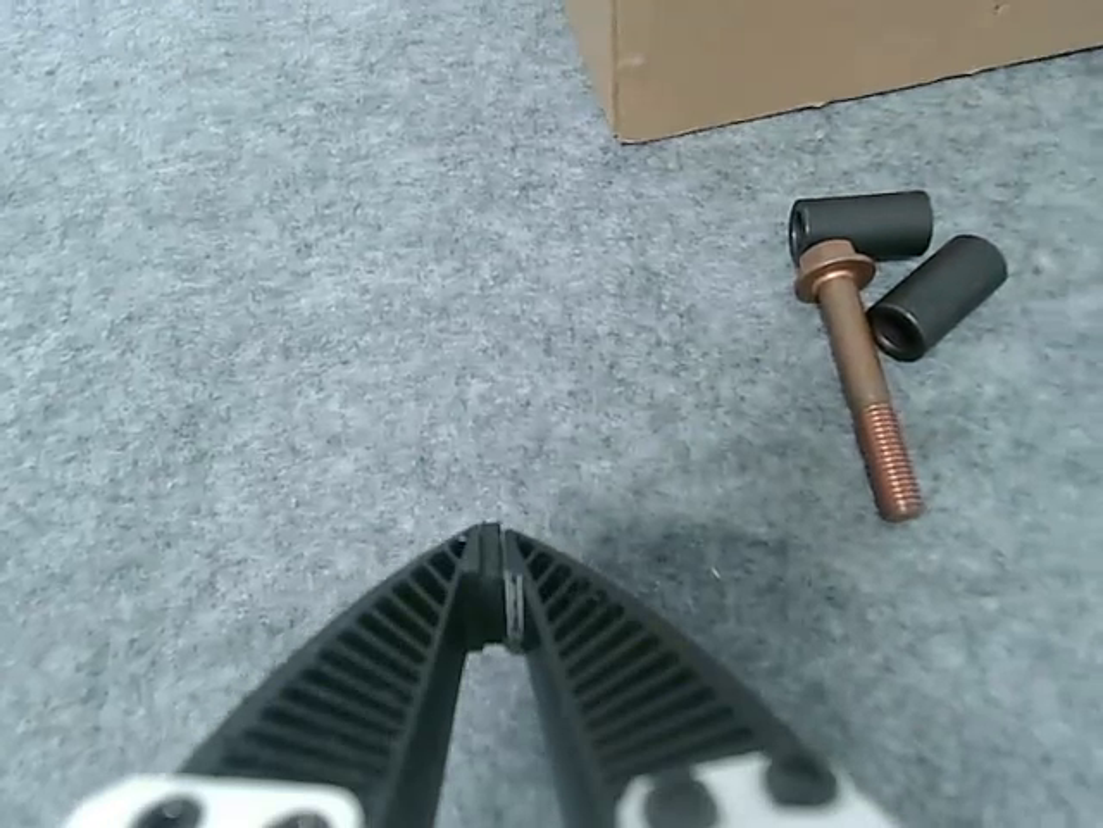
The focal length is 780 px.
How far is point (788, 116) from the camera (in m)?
0.255
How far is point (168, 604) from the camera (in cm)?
18.9
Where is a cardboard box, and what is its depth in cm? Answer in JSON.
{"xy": [676, 64], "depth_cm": 22.9}
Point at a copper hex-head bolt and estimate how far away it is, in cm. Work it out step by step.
Location: (836, 271)
Edge pixels: (828, 242), (883, 516)
Apparent size = √((883 - 828)² + (516 - 242)²) = 279 px
True size ≈ 7.3 cm
Depth = focal length · true size / apparent size = 780 · 7.3 / 279 = 20.4 cm
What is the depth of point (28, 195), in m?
0.264
